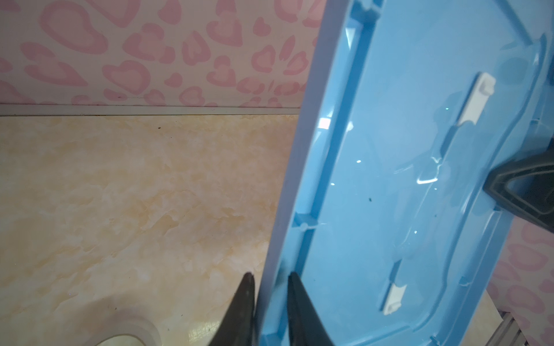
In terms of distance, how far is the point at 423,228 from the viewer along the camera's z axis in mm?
144

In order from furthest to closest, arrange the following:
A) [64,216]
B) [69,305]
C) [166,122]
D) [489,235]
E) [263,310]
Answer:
[166,122] > [64,216] > [69,305] > [489,235] > [263,310]

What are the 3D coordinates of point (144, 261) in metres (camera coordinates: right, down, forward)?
(-0.203, 0.135, 0.314)

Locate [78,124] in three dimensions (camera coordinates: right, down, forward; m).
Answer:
(-0.349, -0.082, 0.353)

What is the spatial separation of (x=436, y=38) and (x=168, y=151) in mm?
418

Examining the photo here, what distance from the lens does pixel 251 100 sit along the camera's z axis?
525 mm

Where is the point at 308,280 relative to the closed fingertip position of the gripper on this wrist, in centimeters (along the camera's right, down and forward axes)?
(2.2, 0.5, 1.3)

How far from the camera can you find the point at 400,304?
158mm

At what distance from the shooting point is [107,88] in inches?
14.74

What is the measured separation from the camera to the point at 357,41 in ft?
0.26

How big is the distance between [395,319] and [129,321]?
0.34 m

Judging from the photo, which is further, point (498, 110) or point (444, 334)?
point (444, 334)

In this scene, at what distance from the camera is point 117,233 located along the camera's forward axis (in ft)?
1.03

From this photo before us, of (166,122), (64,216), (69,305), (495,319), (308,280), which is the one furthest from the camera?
(495,319)

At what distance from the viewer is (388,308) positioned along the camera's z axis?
0.15 meters

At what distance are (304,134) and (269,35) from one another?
0.39 metres

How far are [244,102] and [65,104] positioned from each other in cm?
36.3

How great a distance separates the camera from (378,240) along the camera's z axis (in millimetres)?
126

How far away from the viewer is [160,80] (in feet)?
1.29

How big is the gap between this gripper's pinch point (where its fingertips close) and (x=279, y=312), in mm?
16

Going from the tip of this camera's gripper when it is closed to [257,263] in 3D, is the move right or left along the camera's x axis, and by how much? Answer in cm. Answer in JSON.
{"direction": "left", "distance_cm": 2.4}

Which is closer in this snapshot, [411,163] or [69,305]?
[411,163]

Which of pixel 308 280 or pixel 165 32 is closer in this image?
pixel 308 280

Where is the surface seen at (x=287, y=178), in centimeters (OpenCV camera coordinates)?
(0.7, 0.2, 7.9)

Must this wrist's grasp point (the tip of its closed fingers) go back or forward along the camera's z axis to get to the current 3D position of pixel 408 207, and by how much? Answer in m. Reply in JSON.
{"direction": "forward", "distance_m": 0.036}

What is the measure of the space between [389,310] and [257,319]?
0.13m

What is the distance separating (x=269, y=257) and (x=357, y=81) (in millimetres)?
79
